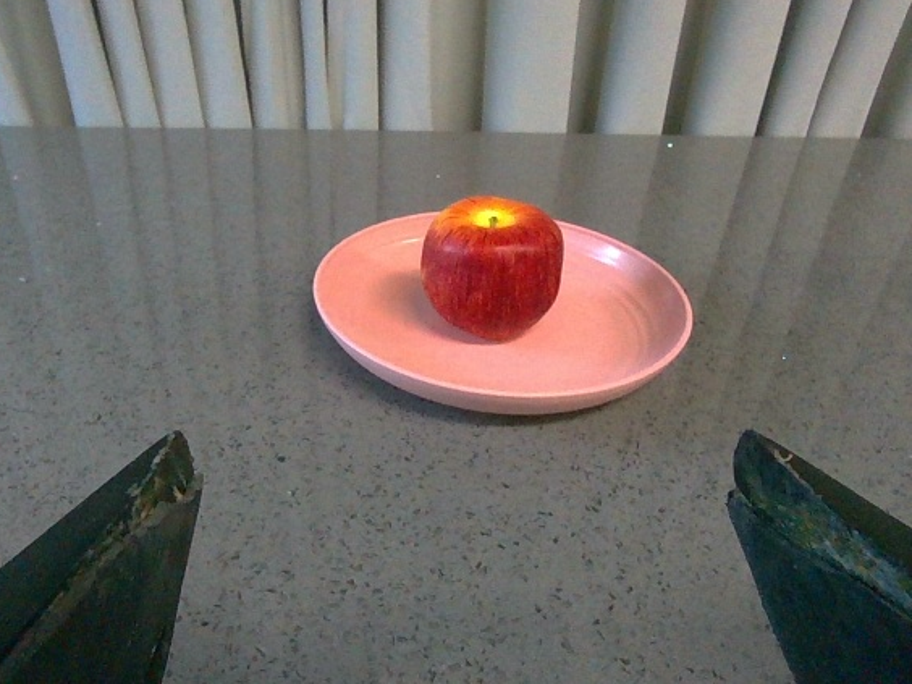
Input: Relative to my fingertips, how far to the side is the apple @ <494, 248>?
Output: 38 mm to the right.
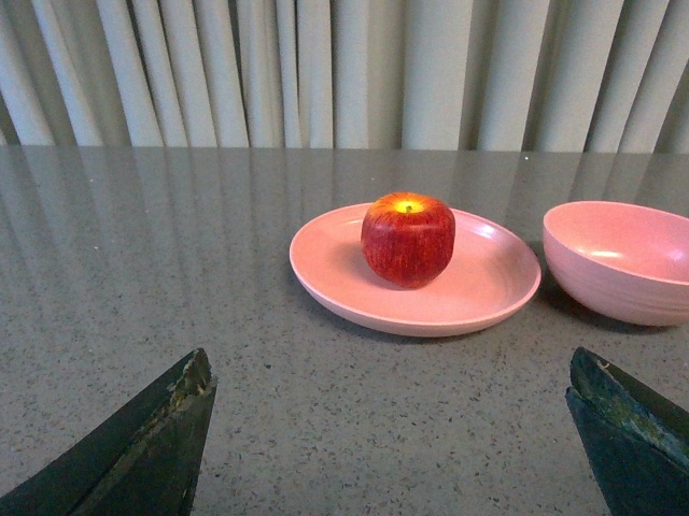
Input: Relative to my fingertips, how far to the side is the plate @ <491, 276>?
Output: 111 mm to the right.
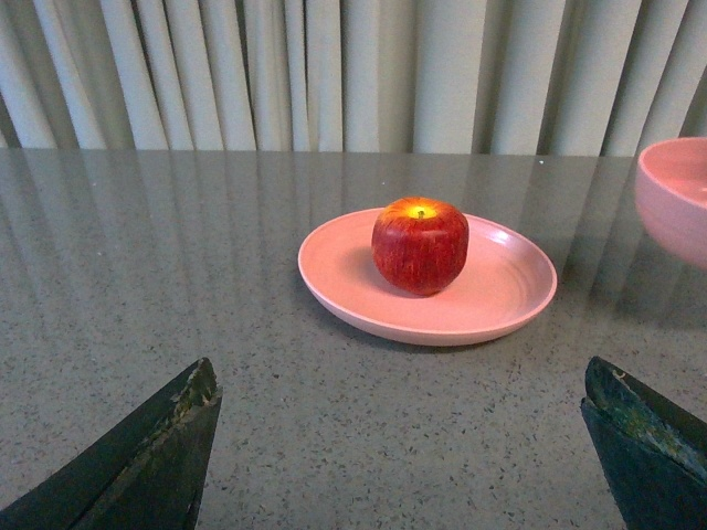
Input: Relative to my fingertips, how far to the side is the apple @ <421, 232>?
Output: 38 mm to the right.
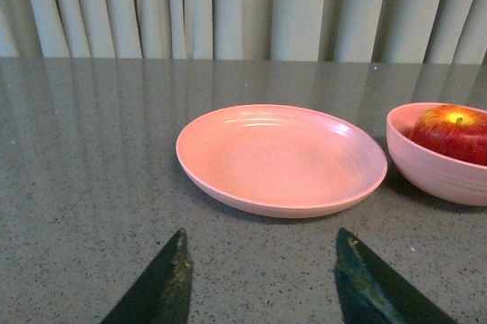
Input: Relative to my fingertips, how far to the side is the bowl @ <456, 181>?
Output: 171 mm to the right.
